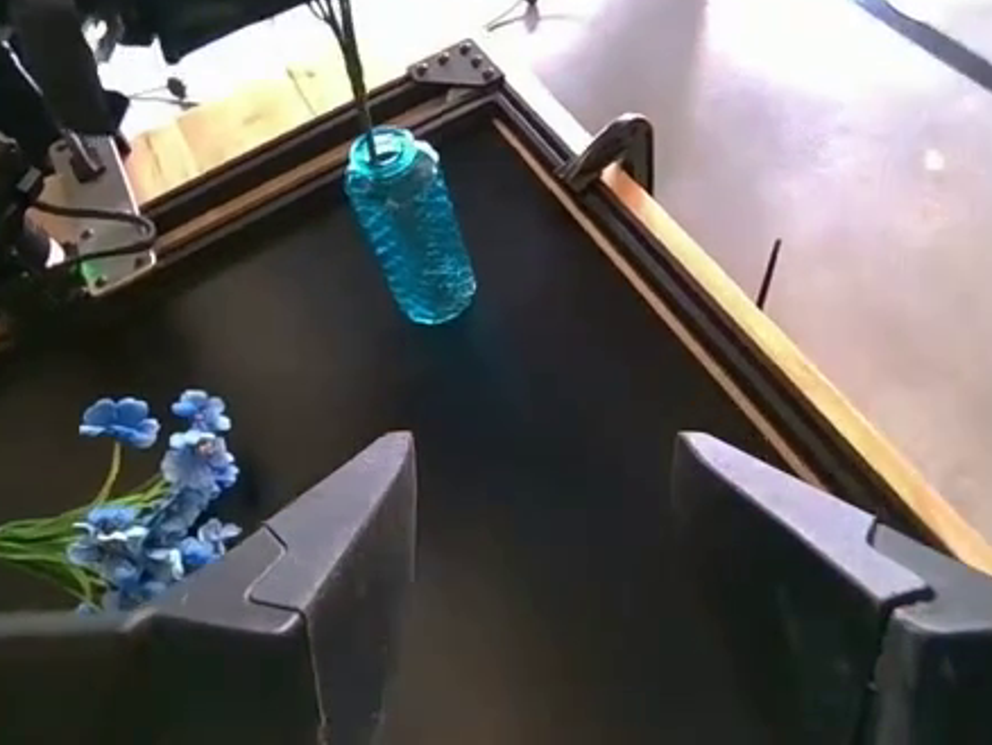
For alignment with the blue vase, what lateral step should the arm take? Measure in centimetres. No need to be exact.
6 centimetres to the left
What is the depth gap between the gripper fingertips and the blue vase, along the approach direction only? Measure in centimetres. No need to be exact.
Approx. 31 centimetres
